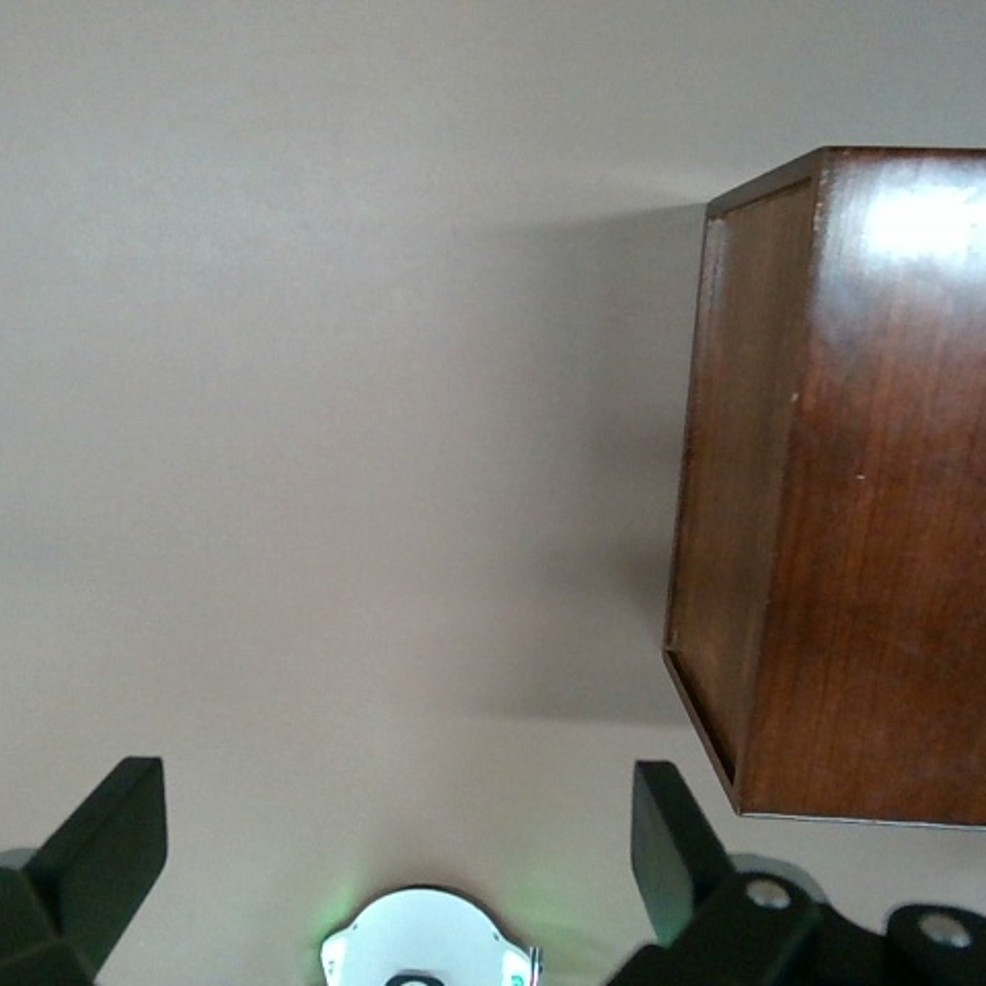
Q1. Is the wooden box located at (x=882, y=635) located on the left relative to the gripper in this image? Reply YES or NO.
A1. NO

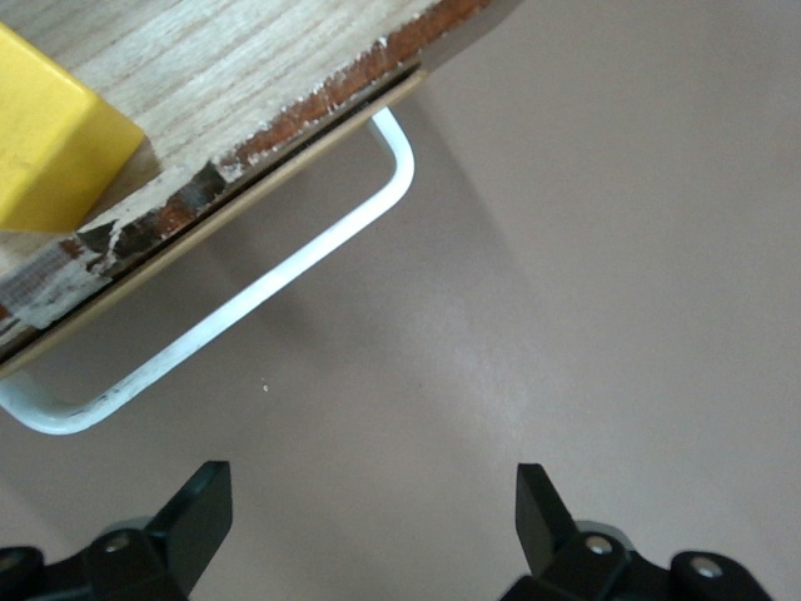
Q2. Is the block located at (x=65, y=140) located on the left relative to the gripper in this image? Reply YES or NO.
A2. YES

